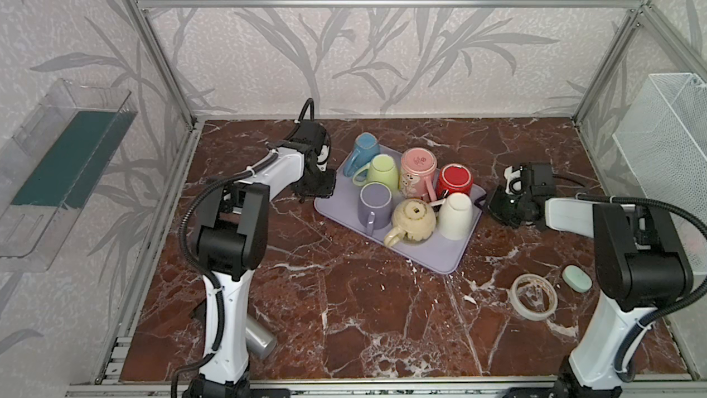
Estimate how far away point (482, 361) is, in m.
0.813
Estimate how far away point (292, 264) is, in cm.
94.6
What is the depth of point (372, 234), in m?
0.964
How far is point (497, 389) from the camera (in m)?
0.792
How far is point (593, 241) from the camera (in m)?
0.568
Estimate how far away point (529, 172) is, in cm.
85.3
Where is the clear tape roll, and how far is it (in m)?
(533, 297), 0.896 m
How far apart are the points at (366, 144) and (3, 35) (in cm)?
71.2
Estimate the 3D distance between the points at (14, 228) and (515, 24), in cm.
111.0
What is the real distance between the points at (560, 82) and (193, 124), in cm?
110.3
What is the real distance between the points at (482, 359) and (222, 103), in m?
0.972
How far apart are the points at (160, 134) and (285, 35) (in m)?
0.445
